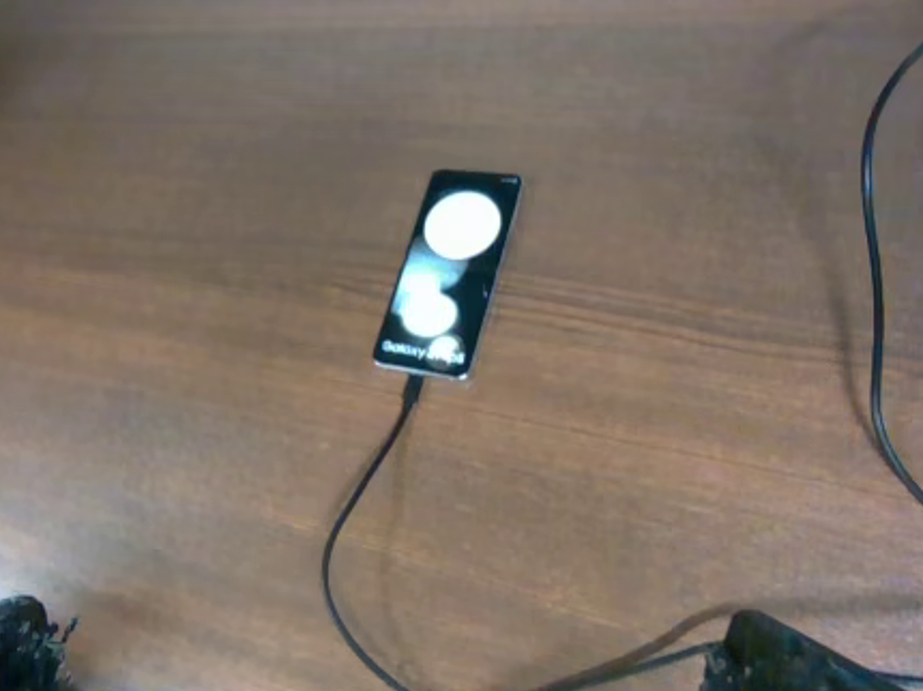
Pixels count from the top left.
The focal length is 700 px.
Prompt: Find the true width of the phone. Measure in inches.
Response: 2.8 inches.

